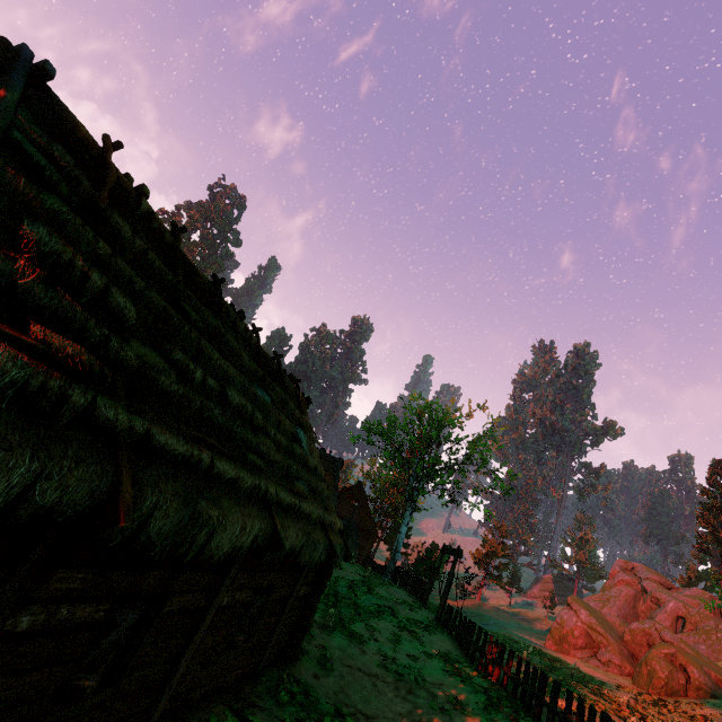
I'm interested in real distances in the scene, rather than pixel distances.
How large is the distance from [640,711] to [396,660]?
1571 cm

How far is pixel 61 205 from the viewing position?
15.2 ft

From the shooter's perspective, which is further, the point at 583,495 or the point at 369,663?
the point at 583,495

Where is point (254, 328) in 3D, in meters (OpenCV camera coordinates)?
(-3.40, -1.02, 11.51)

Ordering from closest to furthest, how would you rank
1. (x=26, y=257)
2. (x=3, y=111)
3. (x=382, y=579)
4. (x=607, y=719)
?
(x=26, y=257)
(x=3, y=111)
(x=607, y=719)
(x=382, y=579)

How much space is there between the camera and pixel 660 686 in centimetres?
2605

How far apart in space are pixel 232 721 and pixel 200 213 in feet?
281

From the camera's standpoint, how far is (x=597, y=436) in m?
79.8

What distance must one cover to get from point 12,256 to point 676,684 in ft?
139

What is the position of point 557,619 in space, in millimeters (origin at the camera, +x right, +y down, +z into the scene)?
(18779, 24698, 34438)

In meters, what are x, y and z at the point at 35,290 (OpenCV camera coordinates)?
(-3.42, -0.74, 3.79)

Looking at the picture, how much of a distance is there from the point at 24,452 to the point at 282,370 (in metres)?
10.4

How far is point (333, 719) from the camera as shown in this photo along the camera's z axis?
873 cm

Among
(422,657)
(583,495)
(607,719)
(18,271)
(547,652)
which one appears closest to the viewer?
(18,271)

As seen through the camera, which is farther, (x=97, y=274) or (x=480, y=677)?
(x=480, y=677)

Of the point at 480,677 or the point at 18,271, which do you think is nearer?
the point at 18,271

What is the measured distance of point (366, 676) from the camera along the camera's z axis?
38.8 feet

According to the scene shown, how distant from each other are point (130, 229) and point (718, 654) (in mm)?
52189

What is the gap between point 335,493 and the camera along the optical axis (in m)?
31.2

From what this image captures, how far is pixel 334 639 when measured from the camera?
13758 millimetres

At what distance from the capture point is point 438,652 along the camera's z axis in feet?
48.0

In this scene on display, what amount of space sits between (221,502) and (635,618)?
177 feet

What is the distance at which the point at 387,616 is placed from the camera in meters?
17.9
